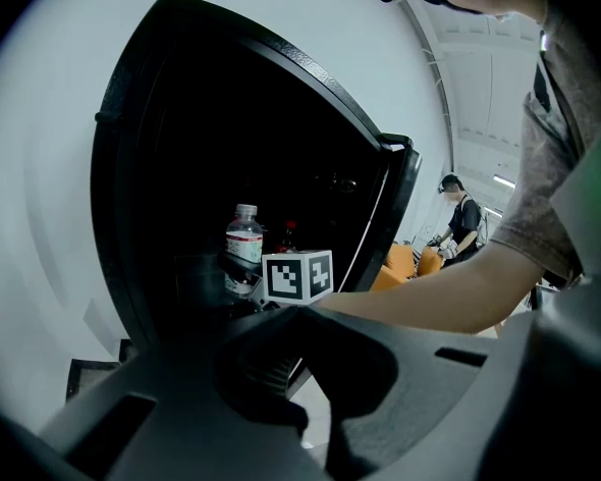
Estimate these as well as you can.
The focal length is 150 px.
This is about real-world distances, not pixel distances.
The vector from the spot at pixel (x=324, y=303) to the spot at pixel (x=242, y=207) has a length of 215 mm.
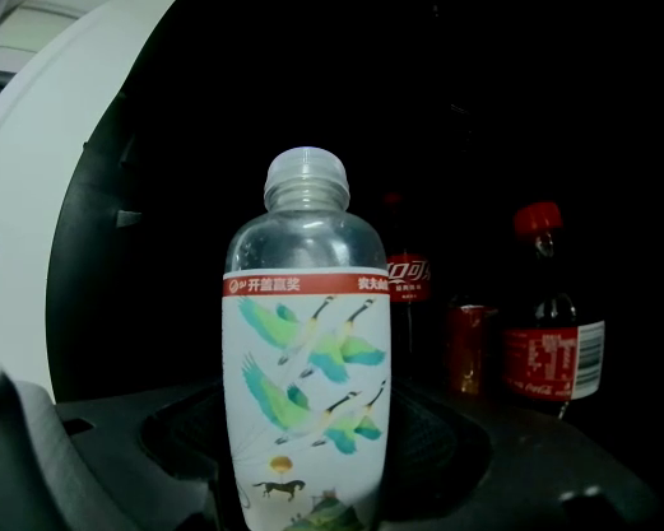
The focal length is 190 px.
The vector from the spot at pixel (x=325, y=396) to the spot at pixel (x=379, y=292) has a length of 37 mm.
